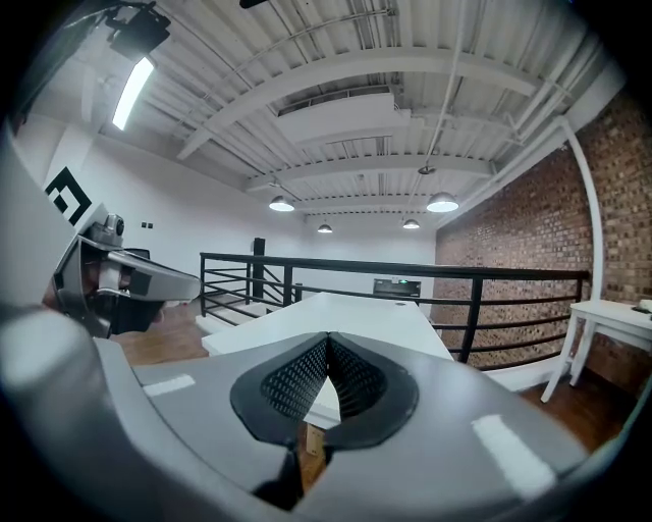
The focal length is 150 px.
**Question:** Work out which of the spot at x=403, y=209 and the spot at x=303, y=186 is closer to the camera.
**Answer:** Between the spot at x=403, y=209 and the spot at x=303, y=186, the lens is nearest to the spot at x=303, y=186.

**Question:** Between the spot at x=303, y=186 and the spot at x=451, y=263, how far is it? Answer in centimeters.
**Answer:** The estimated distance from the spot at x=303, y=186 to the spot at x=451, y=263 is 495 cm.

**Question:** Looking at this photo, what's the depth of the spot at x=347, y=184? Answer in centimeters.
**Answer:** The spot at x=347, y=184 lies at roughly 388 cm from the camera.

